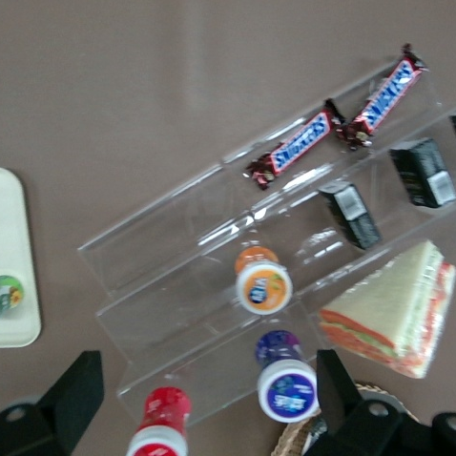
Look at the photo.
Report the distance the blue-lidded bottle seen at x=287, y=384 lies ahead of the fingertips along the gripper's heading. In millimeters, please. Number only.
157

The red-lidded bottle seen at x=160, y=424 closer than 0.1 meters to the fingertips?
Nope

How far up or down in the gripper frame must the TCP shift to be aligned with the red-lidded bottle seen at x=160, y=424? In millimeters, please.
down by 160

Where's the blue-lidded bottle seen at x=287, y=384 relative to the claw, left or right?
right

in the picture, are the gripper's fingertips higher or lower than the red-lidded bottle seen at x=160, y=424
Higher

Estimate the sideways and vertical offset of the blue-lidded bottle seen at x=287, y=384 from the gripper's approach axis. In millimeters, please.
right by 55; down by 107

